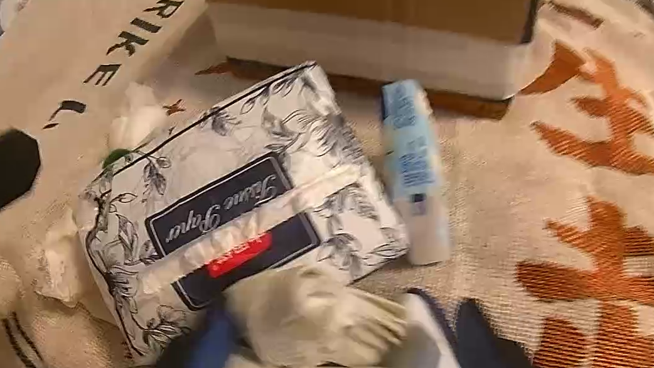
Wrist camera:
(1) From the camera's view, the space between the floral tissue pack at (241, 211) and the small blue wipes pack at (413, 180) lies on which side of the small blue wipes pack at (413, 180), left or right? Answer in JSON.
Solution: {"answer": "left"}
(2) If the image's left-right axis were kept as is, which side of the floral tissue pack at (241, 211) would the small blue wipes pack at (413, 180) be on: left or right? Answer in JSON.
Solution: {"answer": "right"}
